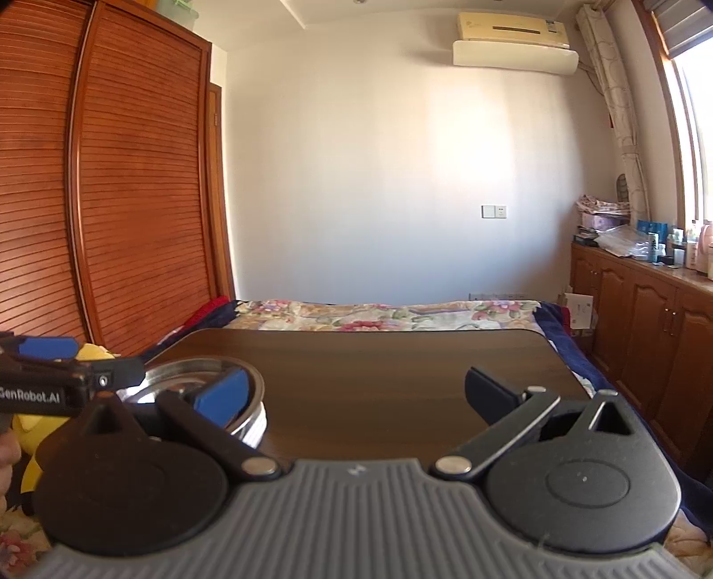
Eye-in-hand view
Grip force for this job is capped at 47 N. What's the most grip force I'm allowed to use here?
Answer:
The grip force is capped at 47 N.
The spot at column 381, row 173 and the spot at column 178, row 438: distance in cm? Digits only.
Answer:
219.7
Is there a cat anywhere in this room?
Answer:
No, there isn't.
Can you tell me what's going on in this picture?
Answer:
A gripper is held over a brown tabletop set on floral bedding, with a round metal pan at the left, another gripper beside it, and wooden cabinets and a pale wall behind.
As seen in the photo, which lies farther from the camera: the bare table located at column 379, row 378 or the spot at column 317, row 300?
Answer:
spot at column 317, row 300
From the spot at column 317, row 222, how far is the bare table located at column 379, row 378 in cm? Digits only.
Answer:
195.5
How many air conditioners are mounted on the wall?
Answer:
There is one air conditioner on the wall.
